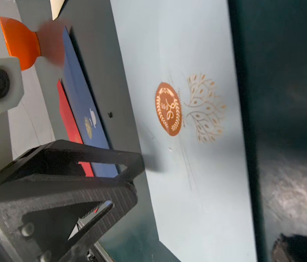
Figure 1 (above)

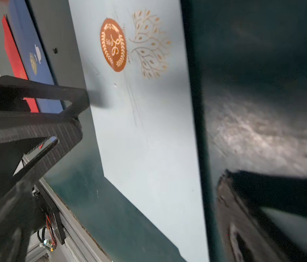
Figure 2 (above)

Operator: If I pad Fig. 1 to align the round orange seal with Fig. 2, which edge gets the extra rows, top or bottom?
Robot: bottom
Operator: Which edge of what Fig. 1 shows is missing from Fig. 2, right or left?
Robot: left
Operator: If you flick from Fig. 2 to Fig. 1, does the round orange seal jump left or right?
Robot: right
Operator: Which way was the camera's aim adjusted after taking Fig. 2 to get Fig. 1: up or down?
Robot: up
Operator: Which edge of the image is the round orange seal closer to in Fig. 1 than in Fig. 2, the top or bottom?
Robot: bottom
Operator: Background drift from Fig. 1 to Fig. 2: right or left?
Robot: left
